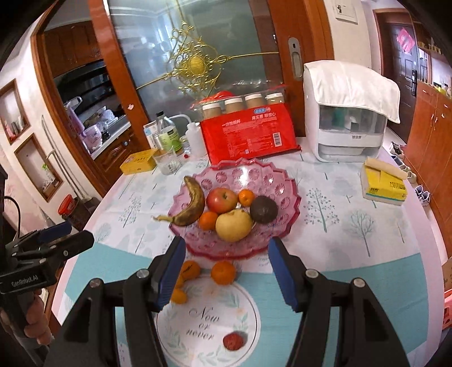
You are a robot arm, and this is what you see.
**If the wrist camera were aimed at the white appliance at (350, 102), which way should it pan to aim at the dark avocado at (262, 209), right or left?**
Left

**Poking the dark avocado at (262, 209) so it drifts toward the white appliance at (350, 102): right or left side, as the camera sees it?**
Left

